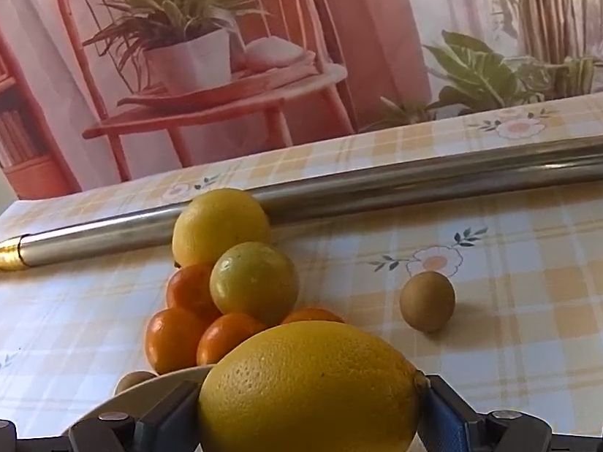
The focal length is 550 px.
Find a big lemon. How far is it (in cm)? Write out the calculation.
Position in the image: (311, 413)
Edge pixels: (198, 420), (419, 411)
Apparent span = sqrt((419 - 198)^2 + (420 - 411)^2) = 221 px
Real span: about 4.9 cm
Depth = focal length * real span / apparent span = 550 * 4.9 / 221 = 12.2 cm
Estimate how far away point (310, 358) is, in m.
0.121
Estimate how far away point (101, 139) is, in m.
0.883
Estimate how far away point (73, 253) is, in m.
0.424
